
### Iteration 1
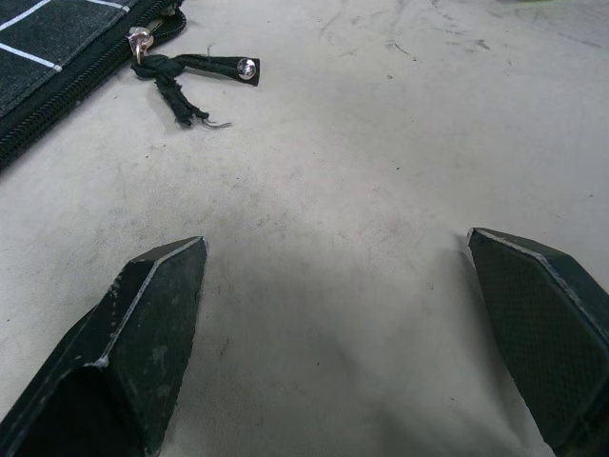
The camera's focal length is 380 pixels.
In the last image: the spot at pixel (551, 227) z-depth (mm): 106

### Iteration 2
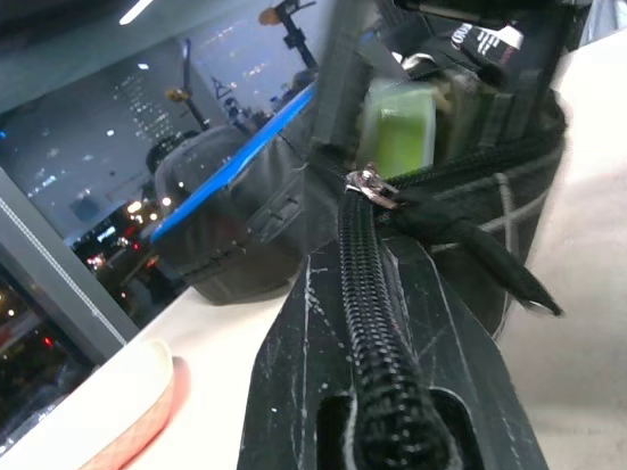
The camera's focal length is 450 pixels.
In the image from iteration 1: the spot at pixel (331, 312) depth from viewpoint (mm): 95
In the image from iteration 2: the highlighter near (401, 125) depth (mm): 121
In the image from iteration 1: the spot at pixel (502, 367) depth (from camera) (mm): 87
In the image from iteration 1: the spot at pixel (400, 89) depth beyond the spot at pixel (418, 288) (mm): 43
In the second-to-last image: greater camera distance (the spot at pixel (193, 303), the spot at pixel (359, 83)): spot at pixel (359, 83)
